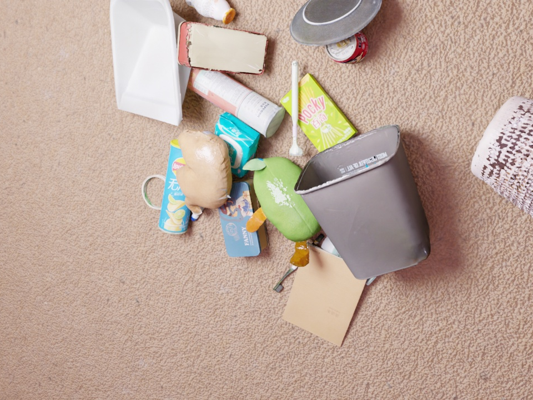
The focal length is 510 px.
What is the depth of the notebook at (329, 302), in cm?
112.6
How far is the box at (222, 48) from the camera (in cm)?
99.9
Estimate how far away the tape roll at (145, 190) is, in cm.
123.0
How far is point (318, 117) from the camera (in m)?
1.025
